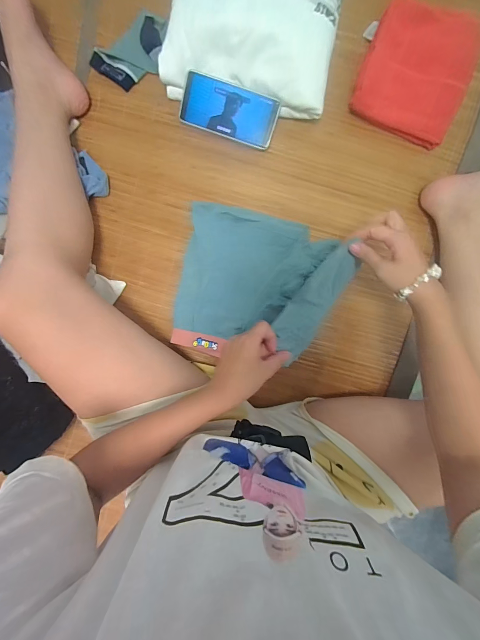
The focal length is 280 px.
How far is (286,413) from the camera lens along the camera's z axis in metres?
0.497

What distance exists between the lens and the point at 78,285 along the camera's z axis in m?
0.395

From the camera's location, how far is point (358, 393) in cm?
54.4

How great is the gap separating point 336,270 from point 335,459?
0.288m

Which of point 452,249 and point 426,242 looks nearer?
point 452,249

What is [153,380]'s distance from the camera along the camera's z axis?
41.7 centimetres

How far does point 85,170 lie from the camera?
48.9cm

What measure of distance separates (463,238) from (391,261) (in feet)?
0.618

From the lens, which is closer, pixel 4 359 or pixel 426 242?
pixel 4 359

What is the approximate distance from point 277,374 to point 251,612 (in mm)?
363

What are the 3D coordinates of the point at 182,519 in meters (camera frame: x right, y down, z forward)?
(-0.047, 0.161, 0.230)

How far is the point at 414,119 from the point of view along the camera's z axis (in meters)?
0.470

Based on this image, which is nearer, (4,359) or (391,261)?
(391,261)

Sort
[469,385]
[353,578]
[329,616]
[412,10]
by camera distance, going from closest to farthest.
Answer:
[329,616], [353,578], [469,385], [412,10]

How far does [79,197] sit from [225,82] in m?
0.301

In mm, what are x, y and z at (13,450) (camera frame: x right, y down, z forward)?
(-357, 205, 445)

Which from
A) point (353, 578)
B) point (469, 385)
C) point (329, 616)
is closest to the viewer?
point (329, 616)

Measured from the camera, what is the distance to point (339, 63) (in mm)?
478

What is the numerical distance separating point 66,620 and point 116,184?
0.551m

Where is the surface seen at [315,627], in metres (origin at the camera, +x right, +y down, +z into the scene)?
(0.045, 0.183, 0.169)

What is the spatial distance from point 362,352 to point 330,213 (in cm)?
26.3

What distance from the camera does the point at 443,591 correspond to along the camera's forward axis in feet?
0.697

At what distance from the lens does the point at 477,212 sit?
1.473 feet
